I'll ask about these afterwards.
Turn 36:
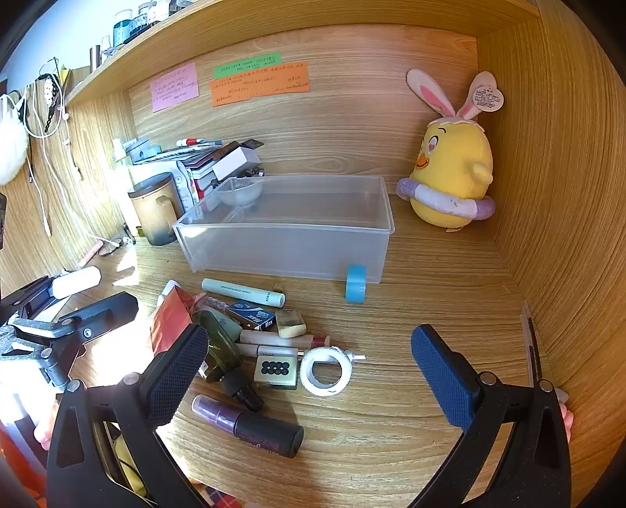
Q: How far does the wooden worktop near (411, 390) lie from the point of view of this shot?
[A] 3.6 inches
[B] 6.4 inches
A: B
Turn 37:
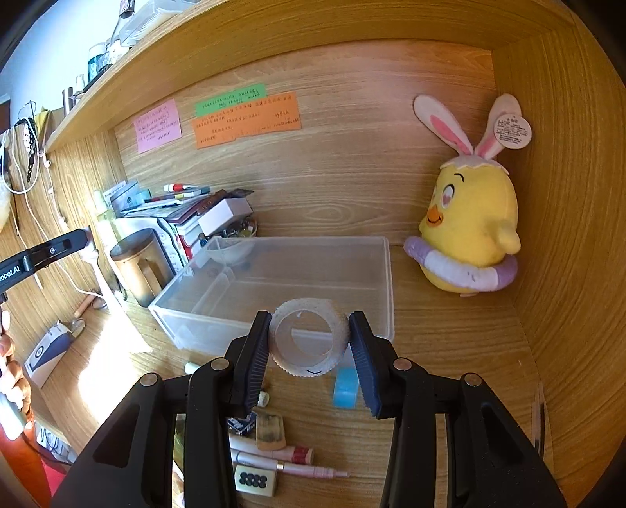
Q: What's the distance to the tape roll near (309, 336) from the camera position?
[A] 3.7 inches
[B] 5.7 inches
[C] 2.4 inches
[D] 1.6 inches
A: B
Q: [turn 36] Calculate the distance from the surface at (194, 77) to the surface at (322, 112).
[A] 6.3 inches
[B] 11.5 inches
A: B
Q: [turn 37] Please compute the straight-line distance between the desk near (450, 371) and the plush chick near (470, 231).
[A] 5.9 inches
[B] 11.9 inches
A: A
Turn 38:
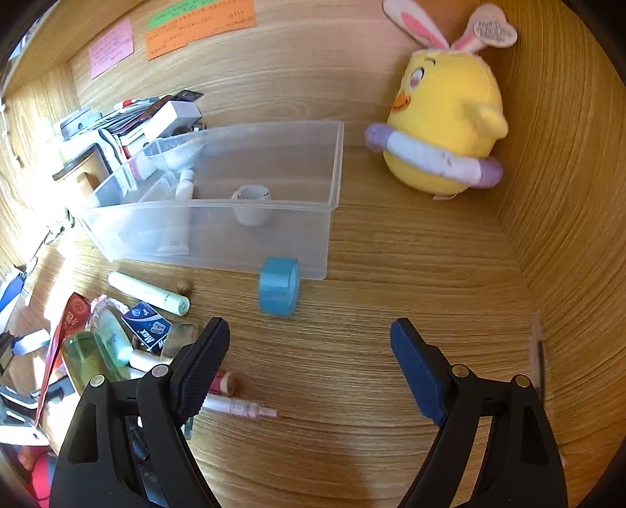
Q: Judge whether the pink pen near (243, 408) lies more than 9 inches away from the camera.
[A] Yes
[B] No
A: B
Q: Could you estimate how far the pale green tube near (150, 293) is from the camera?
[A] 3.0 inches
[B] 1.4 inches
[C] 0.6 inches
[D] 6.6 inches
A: D
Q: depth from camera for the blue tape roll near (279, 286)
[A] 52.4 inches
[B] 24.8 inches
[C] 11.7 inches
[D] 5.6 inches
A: D
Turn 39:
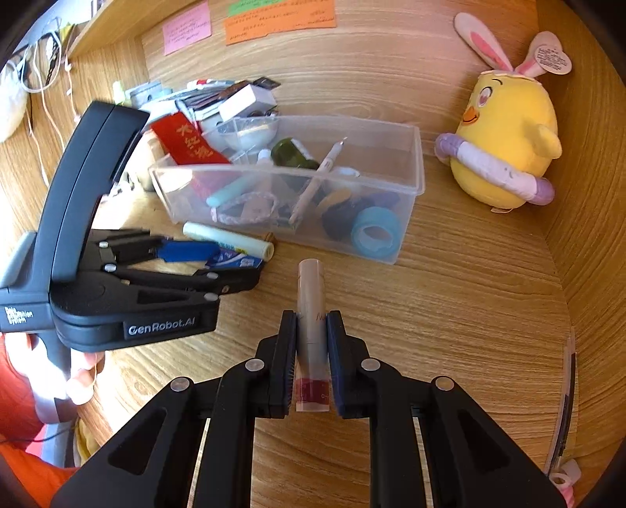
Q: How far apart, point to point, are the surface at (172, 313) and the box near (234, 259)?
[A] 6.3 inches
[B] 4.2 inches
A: B
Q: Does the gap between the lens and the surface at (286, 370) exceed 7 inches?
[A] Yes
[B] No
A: B
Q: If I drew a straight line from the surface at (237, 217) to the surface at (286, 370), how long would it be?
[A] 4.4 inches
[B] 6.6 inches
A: B
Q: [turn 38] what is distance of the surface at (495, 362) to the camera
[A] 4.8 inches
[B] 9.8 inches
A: A
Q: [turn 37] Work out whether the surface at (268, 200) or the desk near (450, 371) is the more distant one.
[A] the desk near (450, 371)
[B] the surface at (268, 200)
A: B
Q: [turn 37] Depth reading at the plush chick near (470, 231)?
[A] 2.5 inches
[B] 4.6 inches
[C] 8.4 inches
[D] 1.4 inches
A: C
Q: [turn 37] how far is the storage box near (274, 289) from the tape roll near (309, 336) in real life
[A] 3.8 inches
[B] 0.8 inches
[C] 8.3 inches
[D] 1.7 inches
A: C
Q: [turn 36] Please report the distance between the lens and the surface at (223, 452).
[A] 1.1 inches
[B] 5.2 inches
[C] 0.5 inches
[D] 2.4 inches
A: B
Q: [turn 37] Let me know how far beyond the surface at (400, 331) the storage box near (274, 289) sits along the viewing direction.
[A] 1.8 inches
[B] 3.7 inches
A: B
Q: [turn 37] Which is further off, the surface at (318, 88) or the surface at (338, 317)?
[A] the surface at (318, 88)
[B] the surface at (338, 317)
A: A
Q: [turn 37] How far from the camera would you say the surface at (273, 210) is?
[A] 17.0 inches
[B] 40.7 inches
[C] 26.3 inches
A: A
